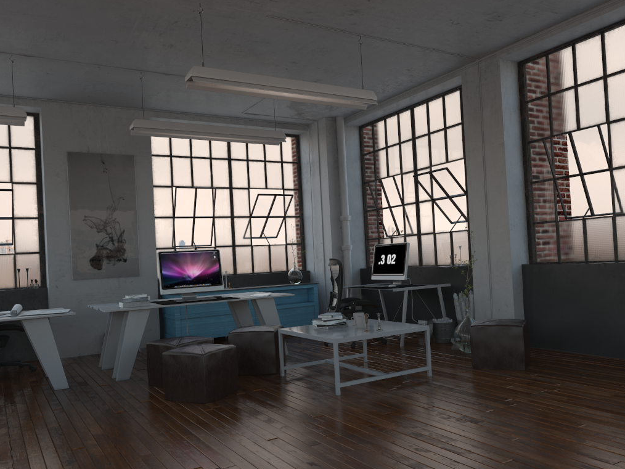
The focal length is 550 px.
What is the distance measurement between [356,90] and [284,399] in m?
2.92

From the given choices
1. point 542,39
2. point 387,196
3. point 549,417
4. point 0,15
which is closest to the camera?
point 549,417

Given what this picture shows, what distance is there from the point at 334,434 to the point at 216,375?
1353mm

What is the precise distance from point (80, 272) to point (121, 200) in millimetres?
1081

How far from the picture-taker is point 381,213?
8427 mm

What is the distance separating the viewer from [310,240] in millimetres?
8937

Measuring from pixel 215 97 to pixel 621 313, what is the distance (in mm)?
5308

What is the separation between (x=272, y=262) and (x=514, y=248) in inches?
159

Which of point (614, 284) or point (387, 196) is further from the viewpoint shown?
point (387, 196)

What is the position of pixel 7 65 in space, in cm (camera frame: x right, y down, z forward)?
(-317, -176, 573)

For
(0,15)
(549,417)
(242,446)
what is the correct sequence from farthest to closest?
(0,15)
(549,417)
(242,446)

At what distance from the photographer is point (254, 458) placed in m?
2.98

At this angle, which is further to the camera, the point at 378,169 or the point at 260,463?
the point at 378,169

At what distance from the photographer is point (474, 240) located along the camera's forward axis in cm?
638

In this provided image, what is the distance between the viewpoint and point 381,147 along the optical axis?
8.35 m

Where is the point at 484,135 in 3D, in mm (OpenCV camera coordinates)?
(1953, -1124, 6226)

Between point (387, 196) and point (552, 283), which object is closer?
point (552, 283)

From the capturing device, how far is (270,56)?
19.3ft

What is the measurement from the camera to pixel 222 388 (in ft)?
14.4

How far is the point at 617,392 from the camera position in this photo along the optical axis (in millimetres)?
3937

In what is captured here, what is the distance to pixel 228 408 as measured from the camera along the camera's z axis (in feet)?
13.2

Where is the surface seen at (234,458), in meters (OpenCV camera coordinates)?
(-0.43, 1.24, 2.99)

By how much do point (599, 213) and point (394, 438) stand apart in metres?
3.69
